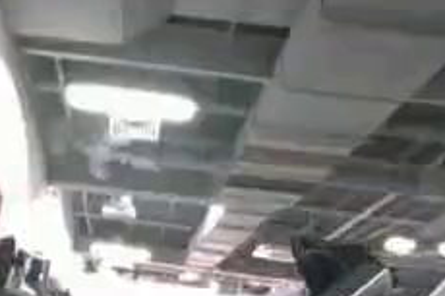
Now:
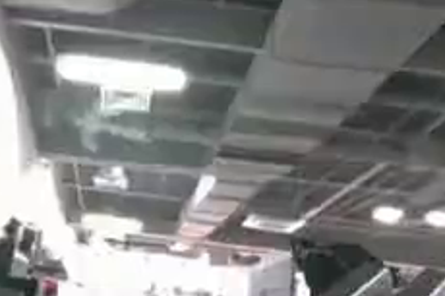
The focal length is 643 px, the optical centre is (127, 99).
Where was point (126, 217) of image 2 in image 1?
[135, 246]
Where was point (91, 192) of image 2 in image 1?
[100, 221]
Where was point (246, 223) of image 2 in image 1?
[257, 253]
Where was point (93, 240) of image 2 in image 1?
[101, 269]
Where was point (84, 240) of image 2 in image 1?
[92, 269]
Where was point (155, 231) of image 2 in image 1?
[164, 260]
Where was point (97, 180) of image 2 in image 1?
[106, 209]
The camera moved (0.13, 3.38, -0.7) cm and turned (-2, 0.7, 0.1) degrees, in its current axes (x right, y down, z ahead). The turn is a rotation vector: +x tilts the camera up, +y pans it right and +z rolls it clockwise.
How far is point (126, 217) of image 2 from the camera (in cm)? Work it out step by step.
Same point in image 1: (135, 246)
Lens distortion: small
Without the rotation = (135, 246) rotated by (2, -0.7, -0.1) degrees = (127, 223)
Shift in y = 223 - 217 = 6 px, too small to triangulate
Estimated depth ≈ 429.6 cm
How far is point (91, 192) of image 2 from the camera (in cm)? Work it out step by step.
Same point in image 1: (100, 221)
Lens distortion: small
Without the rotation = (100, 221) rotated by (2, -0.7, -0.1) degrees = (93, 198)
Shift in y = 198 - 192 = 6 px, too small to triangulate
Estimated depth ≈ 440.8 cm
